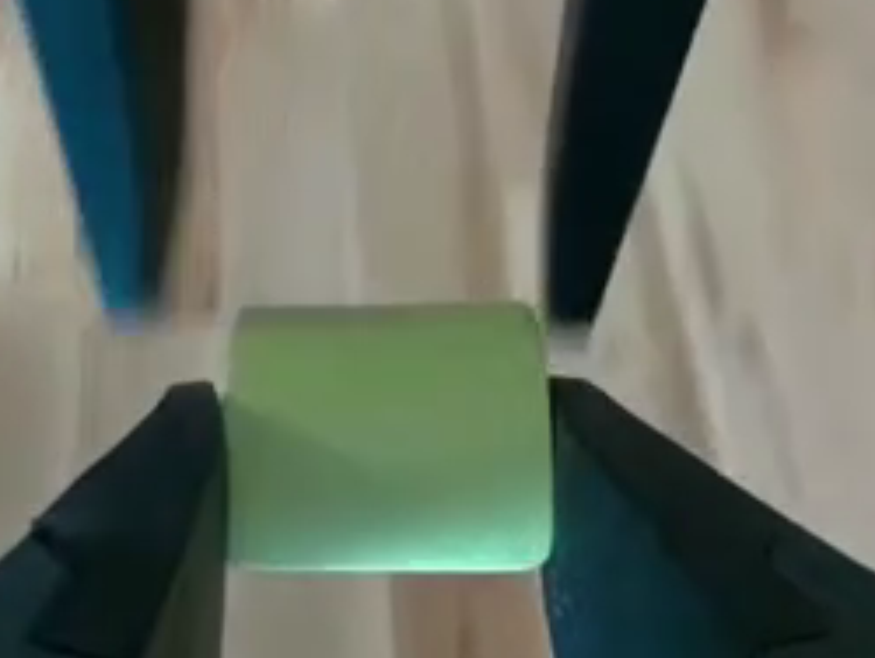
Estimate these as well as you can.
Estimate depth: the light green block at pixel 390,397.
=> 9.6 cm.
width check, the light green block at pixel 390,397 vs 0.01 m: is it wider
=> Yes.
